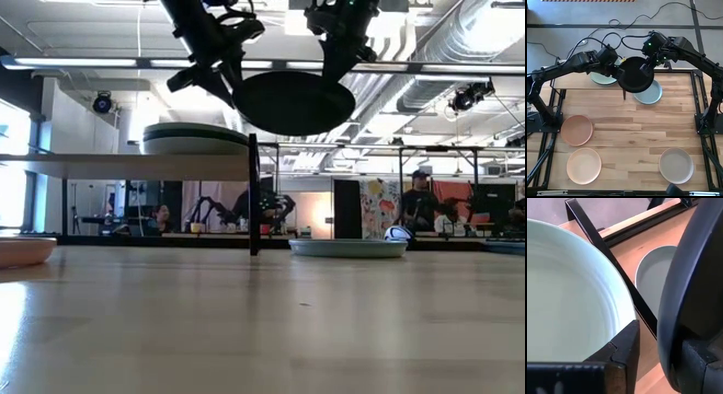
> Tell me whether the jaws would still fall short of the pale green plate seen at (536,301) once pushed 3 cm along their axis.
Yes
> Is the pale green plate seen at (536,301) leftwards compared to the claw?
Yes
